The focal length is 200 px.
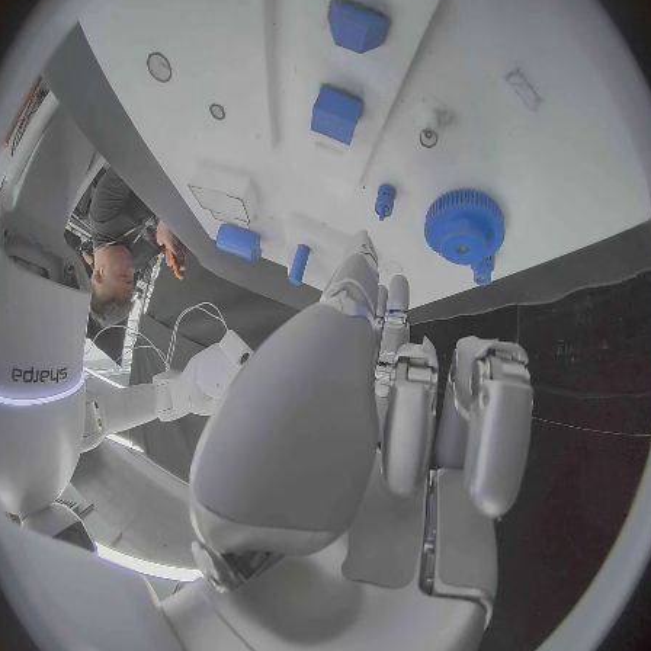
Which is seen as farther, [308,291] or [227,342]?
[308,291]

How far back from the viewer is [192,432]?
3.688 ft

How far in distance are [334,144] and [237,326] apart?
129.5 cm

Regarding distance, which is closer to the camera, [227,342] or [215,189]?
[215,189]

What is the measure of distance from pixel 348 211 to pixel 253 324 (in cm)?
123.8

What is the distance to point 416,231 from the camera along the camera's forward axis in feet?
0.53

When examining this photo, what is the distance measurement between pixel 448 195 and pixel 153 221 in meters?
1.02

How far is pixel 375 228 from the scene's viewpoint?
7.09 inches

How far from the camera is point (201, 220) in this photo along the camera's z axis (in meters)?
0.27

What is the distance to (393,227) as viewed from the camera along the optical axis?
17.0cm

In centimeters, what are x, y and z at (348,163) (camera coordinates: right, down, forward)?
(1.5, -8.7, 11.4)

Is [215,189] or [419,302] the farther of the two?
[419,302]

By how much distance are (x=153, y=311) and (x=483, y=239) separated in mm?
1885

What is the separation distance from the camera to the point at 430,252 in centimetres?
17.8

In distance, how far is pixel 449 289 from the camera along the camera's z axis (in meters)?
0.22

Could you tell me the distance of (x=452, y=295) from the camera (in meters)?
0.23

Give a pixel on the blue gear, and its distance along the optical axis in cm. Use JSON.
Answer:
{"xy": [462, 223], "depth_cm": 10.9}

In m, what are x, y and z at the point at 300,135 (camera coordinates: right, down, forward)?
(-0.016, -0.097, 0.102)
